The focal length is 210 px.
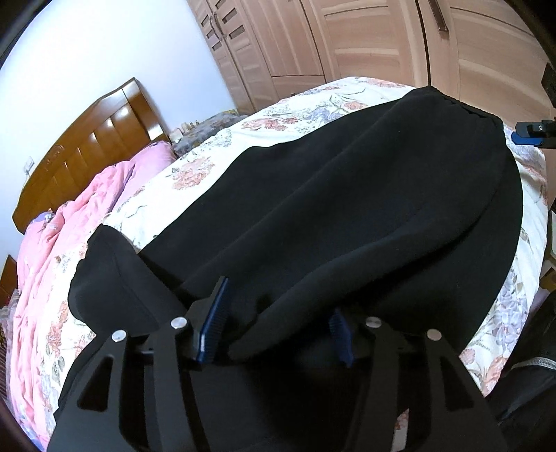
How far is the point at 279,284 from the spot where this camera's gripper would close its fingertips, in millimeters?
3

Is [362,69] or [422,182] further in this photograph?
[362,69]

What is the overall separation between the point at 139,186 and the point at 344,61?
3.044 ft

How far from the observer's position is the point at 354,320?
77mm

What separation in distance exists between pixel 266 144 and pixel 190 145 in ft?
3.834

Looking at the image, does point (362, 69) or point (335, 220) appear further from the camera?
point (362, 69)

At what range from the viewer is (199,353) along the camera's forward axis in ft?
0.205

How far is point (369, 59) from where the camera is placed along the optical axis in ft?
1.376

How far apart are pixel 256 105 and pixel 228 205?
1.311 metres

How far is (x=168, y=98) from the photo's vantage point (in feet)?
4.237

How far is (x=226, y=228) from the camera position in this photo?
0.639 ft

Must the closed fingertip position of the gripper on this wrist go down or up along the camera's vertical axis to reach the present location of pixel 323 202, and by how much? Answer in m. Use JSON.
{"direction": "up", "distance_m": 0.054}

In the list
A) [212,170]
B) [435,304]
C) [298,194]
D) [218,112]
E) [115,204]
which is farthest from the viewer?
[218,112]

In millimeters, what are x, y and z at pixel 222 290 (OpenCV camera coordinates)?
(-27, 30, 100)

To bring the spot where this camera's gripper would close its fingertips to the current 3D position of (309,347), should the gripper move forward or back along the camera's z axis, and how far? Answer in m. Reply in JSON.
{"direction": "back", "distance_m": 0.035}

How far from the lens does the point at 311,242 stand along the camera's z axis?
14.2 cm

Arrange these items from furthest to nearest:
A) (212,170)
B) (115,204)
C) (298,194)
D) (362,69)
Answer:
(115,204), (362,69), (212,170), (298,194)

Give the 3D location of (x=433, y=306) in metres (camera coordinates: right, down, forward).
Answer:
(0.085, 0.042, 0.088)

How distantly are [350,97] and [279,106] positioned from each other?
0.164 metres

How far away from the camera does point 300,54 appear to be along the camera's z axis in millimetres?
616

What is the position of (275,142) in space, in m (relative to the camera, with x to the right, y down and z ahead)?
(-0.002, -0.139, 0.321)

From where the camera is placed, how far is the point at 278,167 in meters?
0.226

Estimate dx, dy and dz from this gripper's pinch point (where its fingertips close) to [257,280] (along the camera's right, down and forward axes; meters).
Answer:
(-0.012, -0.001, 0.008)

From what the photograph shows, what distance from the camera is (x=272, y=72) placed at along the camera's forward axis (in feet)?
2.783

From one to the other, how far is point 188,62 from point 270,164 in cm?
169.8

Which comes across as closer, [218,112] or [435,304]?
[435,304]

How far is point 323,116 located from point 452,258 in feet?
1.066
